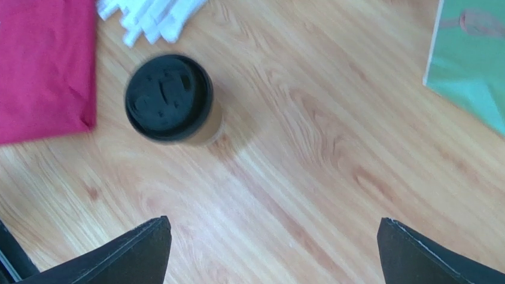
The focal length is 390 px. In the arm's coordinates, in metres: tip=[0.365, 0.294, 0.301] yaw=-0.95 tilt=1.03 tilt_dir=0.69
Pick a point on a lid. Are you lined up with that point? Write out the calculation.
Lid: at (168, 95)
Where the gripper would land, going straight down: (306, 233)
Offset right in the image ≈ -0.123 m
Offset up in the image ≈ 0.129 m
Image right, in the arm's axes = (cos(yaw), sin(yaw)) = (cos(-0.95), sin(-0.95)) = (0.582, -0.813)
Image up, in the arm's axes = (-sin(yaw), cos(yaw)) = (0.813, 0.582)
Move = offset right × image right + offset up × image up = -0.123 × (0.582, -0.813) + 0.129 × (0.813, 0.582) = (0.033, 0.175) m
New position = tip + move = (0.365, 0.294) + (0.033, 0.175) = (0.398, 0.469) m
Length of the move = √(0.033² + 0.175²) = 0.178 m
Lined up (within 0.02 m)? 0.178 ≥ 0.02, so no
